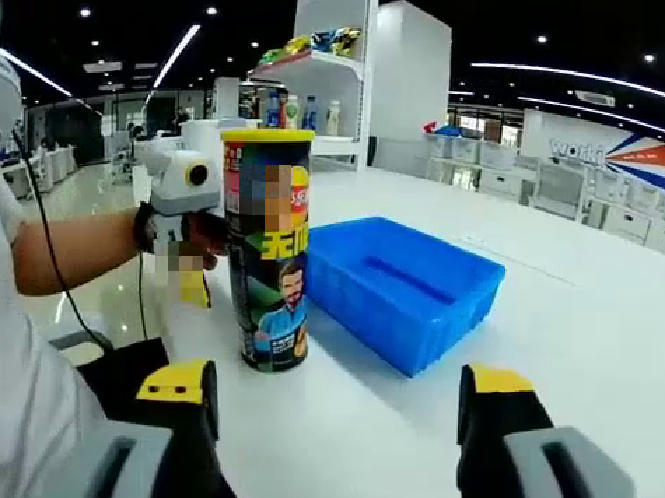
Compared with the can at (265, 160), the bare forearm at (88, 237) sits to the left in the photo.
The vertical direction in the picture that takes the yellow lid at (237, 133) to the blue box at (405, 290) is down.
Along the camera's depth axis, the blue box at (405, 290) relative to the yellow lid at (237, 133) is farther.
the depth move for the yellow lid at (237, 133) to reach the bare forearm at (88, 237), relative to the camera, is farther
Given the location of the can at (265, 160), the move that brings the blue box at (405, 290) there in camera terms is 14 cm left, 13 cm up and 22 cm back.
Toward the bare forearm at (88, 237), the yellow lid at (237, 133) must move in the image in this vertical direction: down.
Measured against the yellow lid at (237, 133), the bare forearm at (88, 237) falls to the left in the image.
